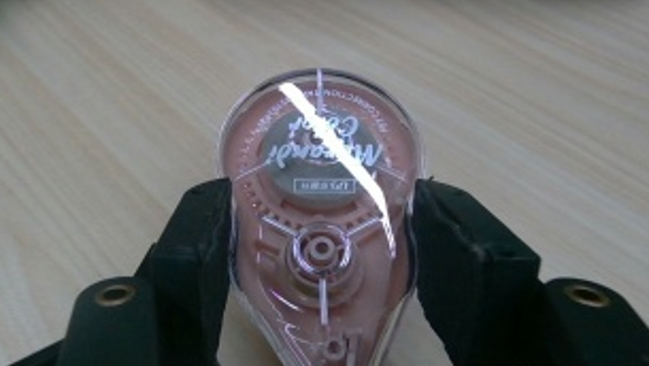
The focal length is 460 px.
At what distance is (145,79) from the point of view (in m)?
0.175

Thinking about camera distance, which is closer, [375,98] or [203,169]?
[375,98]

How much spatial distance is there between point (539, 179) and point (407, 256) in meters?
0.089

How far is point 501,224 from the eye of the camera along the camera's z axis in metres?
0.077

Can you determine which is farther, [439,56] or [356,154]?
[439,56]

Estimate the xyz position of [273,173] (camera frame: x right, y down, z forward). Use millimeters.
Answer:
(-10, -2, 92)

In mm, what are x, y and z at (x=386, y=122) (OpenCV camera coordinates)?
(13, -13, 101)

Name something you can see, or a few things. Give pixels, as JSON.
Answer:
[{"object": "clear pink correction tape dispenser", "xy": [320, 239]}]

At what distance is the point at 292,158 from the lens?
9.4cm

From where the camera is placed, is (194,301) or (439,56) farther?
(439,56)

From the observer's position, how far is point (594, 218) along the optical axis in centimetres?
15.2

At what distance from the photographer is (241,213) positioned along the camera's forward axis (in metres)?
0.091

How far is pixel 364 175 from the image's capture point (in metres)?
0.093

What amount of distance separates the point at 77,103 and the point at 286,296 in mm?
130

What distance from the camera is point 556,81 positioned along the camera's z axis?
0.185m

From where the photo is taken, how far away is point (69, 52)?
182 mm
